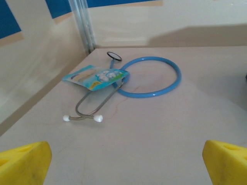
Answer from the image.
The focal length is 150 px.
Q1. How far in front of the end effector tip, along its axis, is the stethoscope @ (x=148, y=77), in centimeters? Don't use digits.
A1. Twenty-six centimetres.

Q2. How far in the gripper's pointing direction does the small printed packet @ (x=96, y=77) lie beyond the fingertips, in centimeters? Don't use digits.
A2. Twenty-three centimetres.

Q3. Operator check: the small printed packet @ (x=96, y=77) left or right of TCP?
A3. Left.

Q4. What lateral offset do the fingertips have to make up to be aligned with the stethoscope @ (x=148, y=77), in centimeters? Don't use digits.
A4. Right five centimetres.

